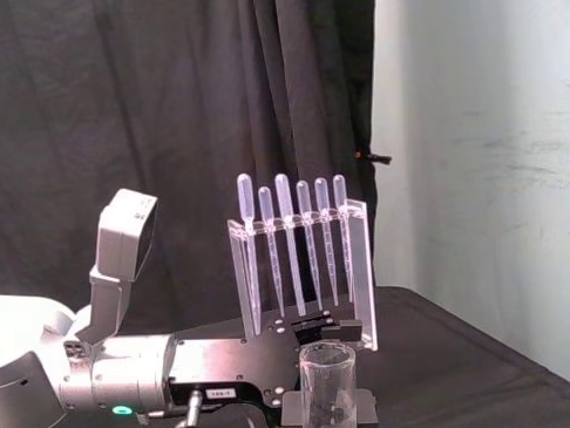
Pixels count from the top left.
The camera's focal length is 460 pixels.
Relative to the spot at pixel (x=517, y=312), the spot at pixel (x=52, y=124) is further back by 22.3 centimetres.
